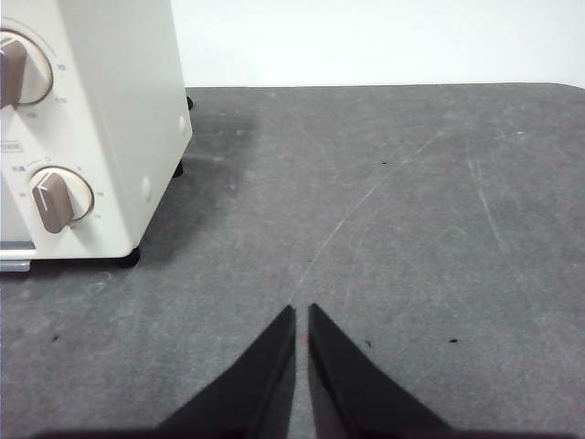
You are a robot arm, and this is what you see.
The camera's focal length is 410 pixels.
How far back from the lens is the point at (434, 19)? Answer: 616 millimeters
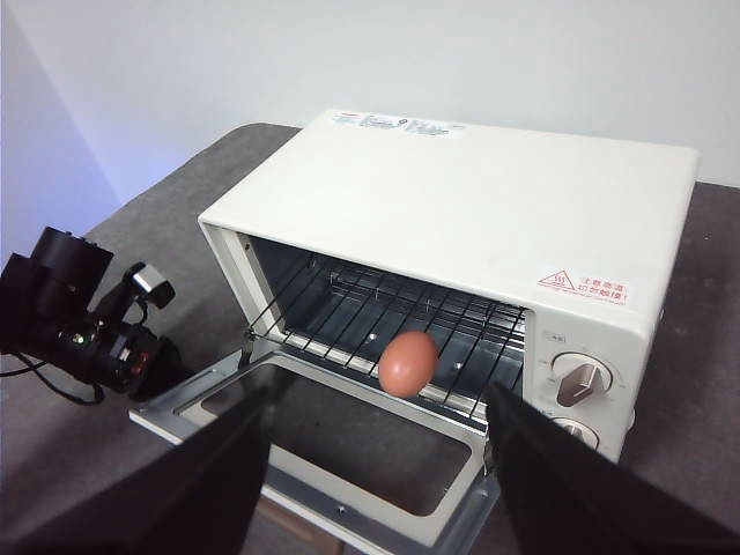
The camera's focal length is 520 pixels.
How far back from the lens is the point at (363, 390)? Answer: 530 millimeters
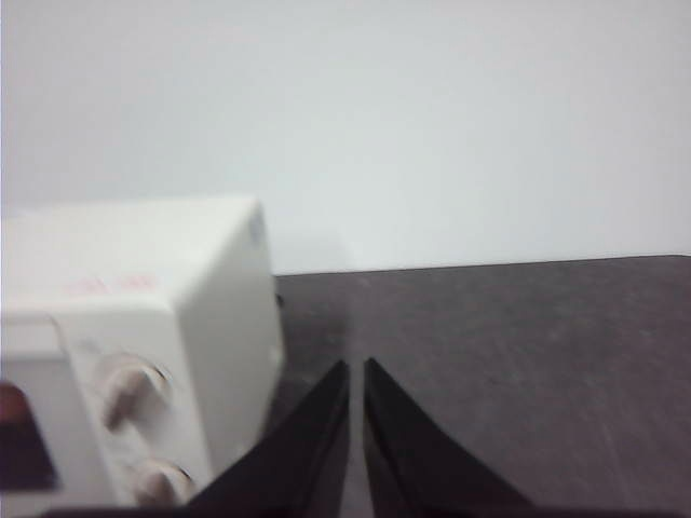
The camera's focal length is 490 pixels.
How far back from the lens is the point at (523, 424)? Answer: 427 millimeters
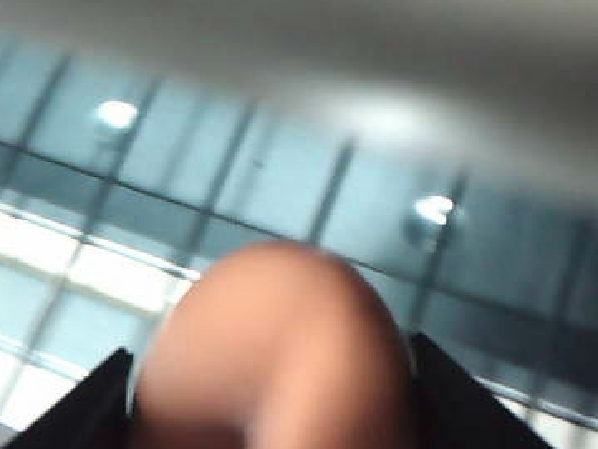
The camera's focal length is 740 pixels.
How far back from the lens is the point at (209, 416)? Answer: 98 millimeters
